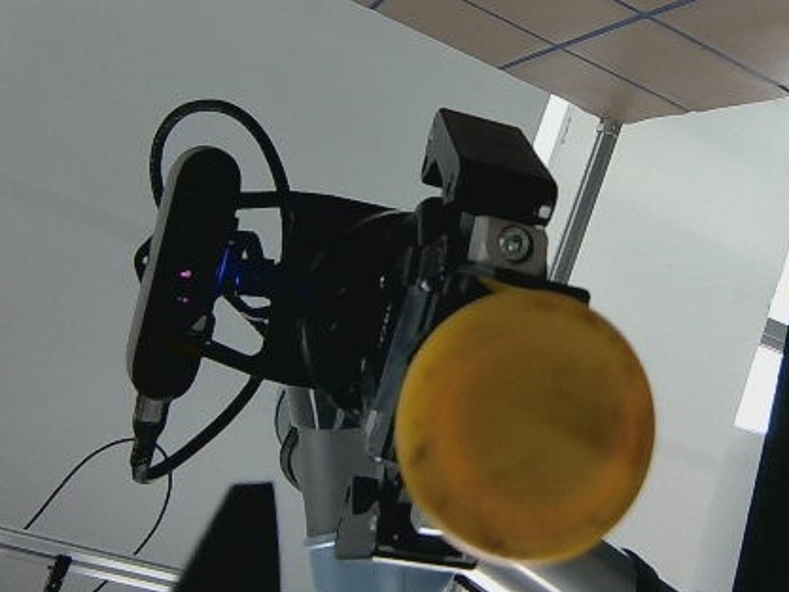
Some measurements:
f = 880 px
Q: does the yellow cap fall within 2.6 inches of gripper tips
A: yes
